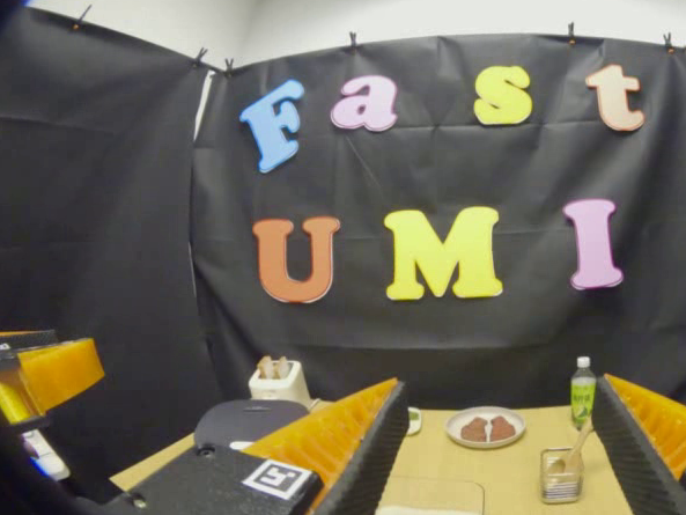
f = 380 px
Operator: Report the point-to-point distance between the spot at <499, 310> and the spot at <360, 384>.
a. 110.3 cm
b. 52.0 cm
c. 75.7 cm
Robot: b.
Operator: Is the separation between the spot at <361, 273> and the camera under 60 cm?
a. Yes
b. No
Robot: b.
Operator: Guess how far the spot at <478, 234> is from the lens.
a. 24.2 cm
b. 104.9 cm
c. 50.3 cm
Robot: b.
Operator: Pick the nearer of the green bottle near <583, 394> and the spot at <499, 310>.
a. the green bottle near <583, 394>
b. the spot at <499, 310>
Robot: a.
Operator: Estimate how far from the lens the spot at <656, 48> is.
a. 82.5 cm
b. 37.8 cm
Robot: a.
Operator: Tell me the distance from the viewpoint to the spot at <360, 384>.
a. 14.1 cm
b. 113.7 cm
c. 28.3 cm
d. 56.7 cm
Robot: b.
